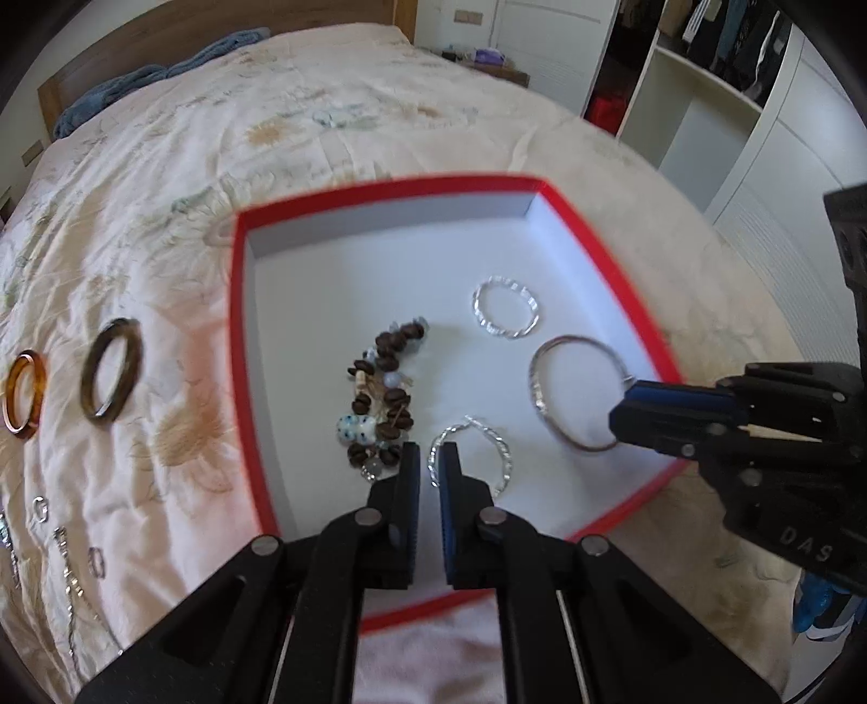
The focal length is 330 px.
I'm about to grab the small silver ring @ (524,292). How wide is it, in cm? 4.1 cm
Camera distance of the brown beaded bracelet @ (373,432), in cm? 14.0 cm
